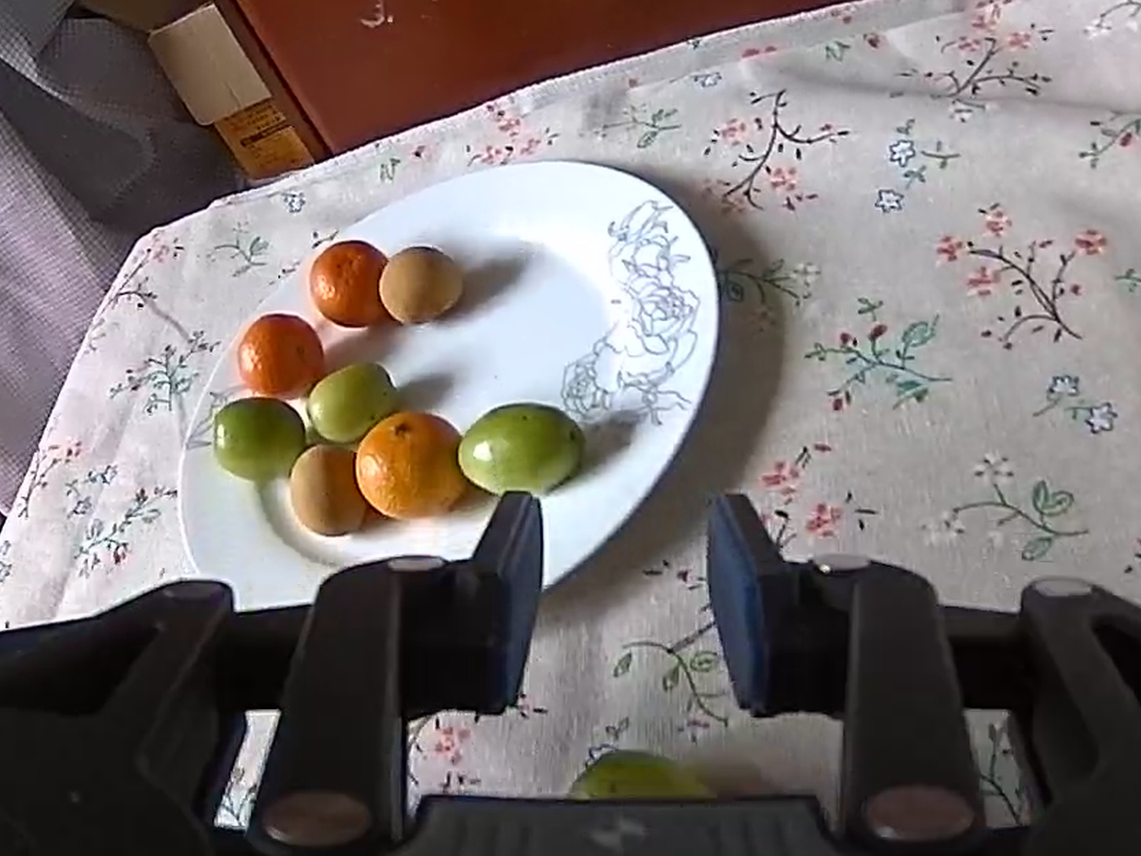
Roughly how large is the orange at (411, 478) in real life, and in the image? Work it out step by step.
Physical size ≈ 3.2 cm
Edge pixels: (398, 413), (419, 518)
Size in pixels = √((419 − 398)² + (518 − 413)²) = 107 px
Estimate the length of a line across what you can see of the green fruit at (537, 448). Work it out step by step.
Physical size ≈ 3.7 cm
Edge pixels: (460, 448), (583, 448)
Size in pixels = 583 − 460 = 123 px
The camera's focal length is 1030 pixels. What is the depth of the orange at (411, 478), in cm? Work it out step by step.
Distance from the camera = focal length × physical size / size in pixels = 1030 × 3.2 / 107 = 30.8 cm
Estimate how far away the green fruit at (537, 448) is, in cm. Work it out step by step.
Distance from the camera = focal length × physical size / size in pixels = 1030 × 3.7 / 123 = 31.0 cm
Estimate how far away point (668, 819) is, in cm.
5.7
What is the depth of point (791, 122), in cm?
37.0
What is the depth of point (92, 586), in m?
0.348
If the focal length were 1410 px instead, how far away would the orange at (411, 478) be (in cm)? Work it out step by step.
Distance from the camera = focal length × physical size / size in pixels = 1410 × 3.2 / 107 = 42.2 cm
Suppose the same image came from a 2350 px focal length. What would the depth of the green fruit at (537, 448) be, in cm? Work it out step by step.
Distance from the camera = focal length × physical size / size in pixels = 2350 × 3.7 / 123 = 70.7 cm
